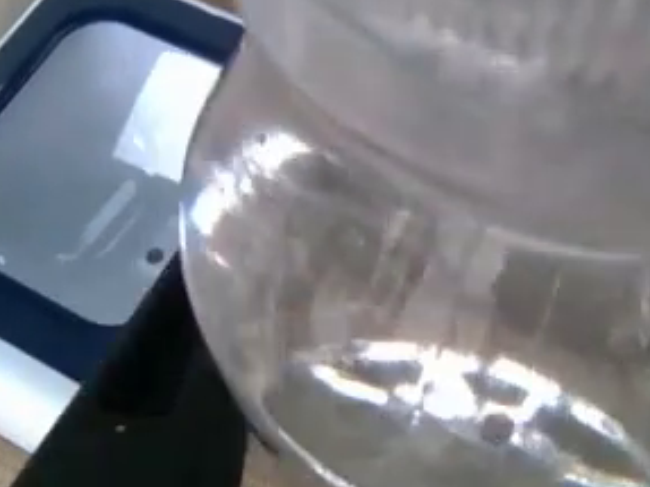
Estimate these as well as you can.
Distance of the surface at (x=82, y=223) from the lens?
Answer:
Approx. 6.9 in
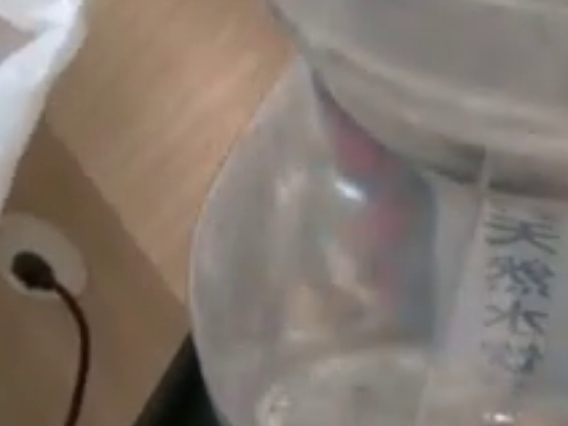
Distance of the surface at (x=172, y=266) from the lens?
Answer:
Approx. 21.9 in
